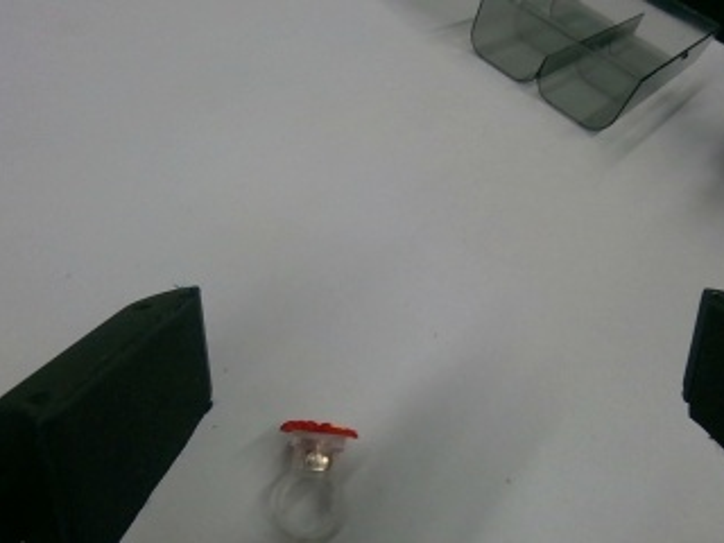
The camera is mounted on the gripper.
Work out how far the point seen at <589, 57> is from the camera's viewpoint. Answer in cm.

29.4

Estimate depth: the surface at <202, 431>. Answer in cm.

16.8

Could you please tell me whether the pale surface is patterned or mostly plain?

It is mostly plain, with a few tiny dark specks.

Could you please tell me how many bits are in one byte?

Eight bits

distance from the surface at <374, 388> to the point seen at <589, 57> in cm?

24.9

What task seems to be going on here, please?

Possibly picking up a small ring-like item

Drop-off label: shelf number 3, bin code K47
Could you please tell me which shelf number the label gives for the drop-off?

The label gives shelf number 3.

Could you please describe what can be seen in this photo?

Two dark gripper fingers reach in from the left and right over a plain, pale surface. Near the bottom is a small clear ring-shaped item with a red top. In the upper right corner there is a smoky, see-through tray-like object with curved compartments.

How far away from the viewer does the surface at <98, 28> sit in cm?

28.4

